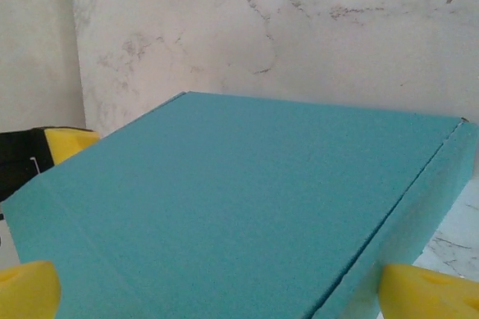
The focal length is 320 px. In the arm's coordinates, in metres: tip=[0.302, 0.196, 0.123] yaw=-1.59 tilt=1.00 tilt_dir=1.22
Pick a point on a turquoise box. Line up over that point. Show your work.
Turquoise box: at (228, 221)
Where the gripper would land: (218, 278)
Offset right in the picture ≈ -0.013 m (measured in the arm's xy plane; from this camera angle, the point appears right of the landing spot)
Offset up in the picture ≈ 0.011 m
Picture right, in the arm's axes = (cos(yaw), sin(yaw)) = (cos(-1.59), sin(-1.59)) = (-0.019, -1.000)
Picture up, in the arm's axes = (-sin(yaw), cos(yaw)) = (1.000, -0.019)
Move = offset right × picture right + offset up × picture up = -0.013 × (-0.019, -1.000) + 0.011 × (1.000, -0.019) = (0.011, 0.013) m
New position = tip + move = (0.302, 0.196) + (0.011, 0.013) = (0.313, 0.209) m
Distance to move = √(0.011² + 0.013²) = 0.017 m
Already lined up (within 0.02 m)? 0.017 < 0.02, so yes
